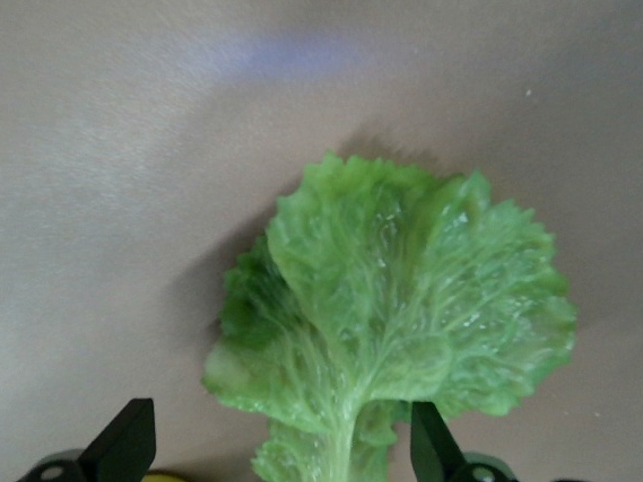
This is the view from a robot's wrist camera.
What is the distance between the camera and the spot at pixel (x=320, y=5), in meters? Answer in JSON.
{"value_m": 0.117}
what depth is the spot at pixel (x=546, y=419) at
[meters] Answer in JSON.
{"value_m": 0.174}
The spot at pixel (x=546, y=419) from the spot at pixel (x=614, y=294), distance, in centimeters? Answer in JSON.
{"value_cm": 6.0}
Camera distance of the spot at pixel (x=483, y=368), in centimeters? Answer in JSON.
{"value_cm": 14.5}
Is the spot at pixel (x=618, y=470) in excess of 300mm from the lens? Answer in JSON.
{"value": false}
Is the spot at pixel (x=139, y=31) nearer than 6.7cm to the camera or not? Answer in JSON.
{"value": false}
